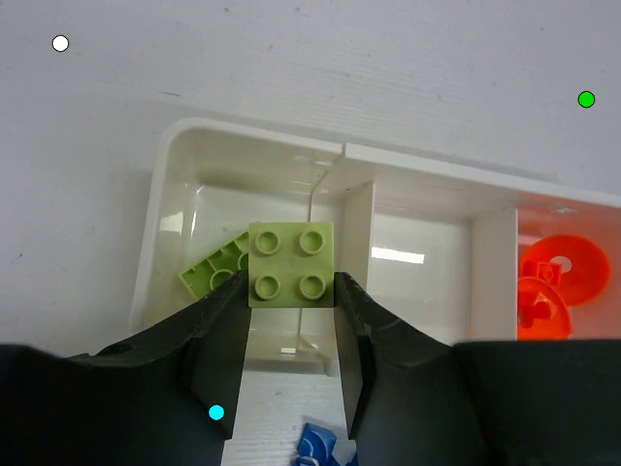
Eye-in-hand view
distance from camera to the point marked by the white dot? 20.2 centimetres
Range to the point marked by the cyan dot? 9.7 centimetres
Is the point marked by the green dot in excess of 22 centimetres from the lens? Yes
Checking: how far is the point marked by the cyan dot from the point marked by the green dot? 34.1 centimetres
